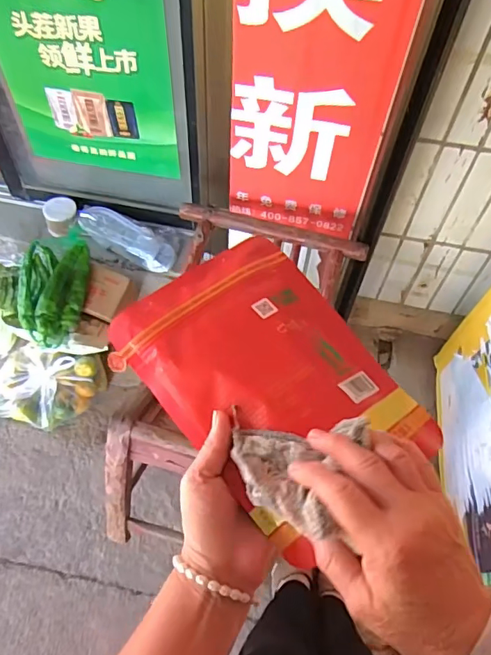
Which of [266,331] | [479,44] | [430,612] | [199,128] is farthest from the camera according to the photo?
[199,128]

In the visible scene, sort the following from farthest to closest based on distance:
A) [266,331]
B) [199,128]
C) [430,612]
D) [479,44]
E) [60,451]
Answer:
[60,451] > [199,128] > [479,44] > [266,331] > [430,612]

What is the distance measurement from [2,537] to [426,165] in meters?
1.270

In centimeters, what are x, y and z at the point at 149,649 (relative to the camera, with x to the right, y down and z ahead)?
(-6.0, 20.2, 30.4)

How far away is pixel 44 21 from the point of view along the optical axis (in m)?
1.149

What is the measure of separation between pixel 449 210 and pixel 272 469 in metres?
0.900

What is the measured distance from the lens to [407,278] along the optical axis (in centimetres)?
124.4

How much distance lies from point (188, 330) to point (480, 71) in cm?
75.0

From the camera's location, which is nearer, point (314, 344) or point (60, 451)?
point (314, 344)

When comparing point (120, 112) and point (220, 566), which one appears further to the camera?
point (120, 112)

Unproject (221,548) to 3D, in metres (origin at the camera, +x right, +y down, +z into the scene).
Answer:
(-0.016, 0.151, 0.330)

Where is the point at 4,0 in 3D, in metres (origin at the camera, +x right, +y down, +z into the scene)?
(-0.569, -0.772, 1.144)

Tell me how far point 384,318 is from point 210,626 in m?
1.226

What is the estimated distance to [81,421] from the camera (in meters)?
1.290

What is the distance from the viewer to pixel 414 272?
122.4 cm

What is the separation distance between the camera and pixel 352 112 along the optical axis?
0.925 m

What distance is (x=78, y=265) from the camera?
4.335 feet

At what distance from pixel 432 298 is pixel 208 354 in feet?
3.453

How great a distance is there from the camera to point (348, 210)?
1106 mm

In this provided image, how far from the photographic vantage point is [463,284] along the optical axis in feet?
4.016

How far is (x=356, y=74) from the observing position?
34.11 inches

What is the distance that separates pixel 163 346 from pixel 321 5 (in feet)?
2.278

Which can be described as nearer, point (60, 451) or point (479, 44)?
point (479, 44)
